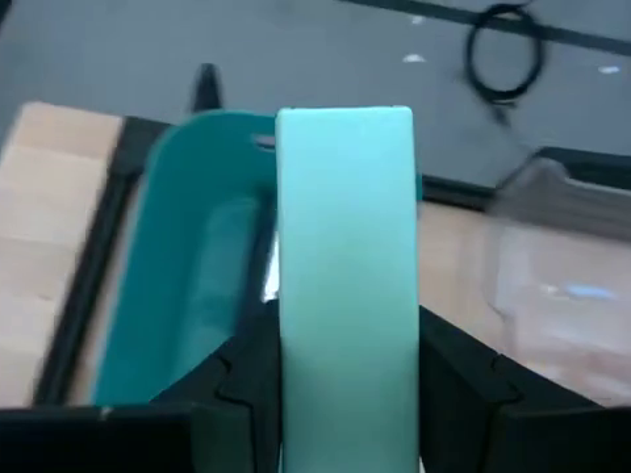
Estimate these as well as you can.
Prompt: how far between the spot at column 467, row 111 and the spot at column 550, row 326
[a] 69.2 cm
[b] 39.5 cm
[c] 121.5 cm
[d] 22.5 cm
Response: [c] 121.5 cm

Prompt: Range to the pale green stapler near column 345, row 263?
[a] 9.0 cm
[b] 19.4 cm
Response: [a] 9.0 cm

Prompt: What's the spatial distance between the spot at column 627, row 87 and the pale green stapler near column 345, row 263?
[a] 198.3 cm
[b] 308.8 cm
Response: [a] 198.3 cm

